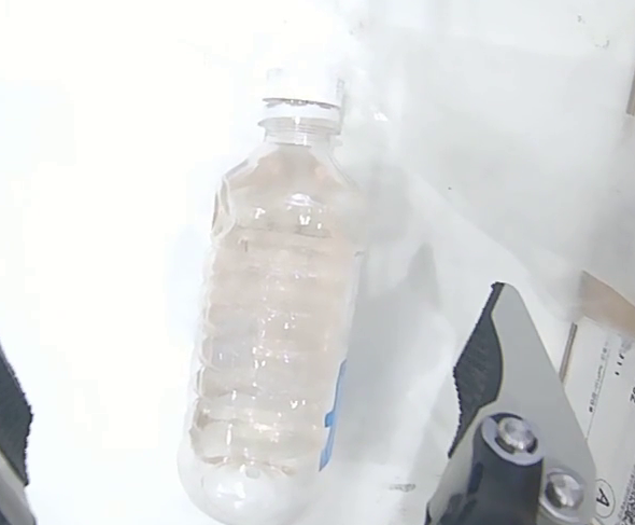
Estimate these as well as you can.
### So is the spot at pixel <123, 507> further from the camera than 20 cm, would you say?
Yes

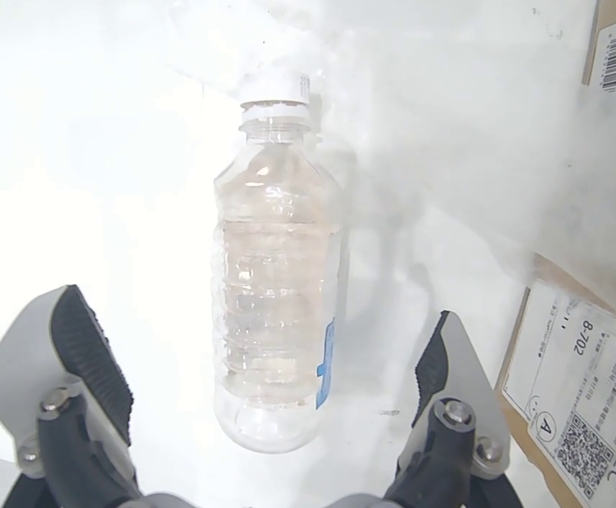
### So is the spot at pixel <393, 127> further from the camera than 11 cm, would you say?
Yes

